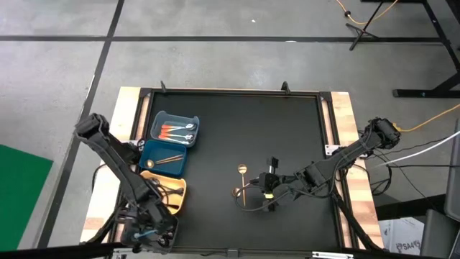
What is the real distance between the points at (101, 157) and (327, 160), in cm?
64.0
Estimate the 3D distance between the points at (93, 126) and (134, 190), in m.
0.230
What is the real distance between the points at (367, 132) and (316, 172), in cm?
18.0
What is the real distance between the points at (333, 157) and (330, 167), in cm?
3.0
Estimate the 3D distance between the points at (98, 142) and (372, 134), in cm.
76.7
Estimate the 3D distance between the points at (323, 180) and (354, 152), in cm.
11.9
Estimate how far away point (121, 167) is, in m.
0.647
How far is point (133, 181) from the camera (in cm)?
64.7
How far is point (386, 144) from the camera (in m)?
0.656
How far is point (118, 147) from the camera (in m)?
0.847
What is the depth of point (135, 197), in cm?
64.2
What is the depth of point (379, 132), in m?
0.685
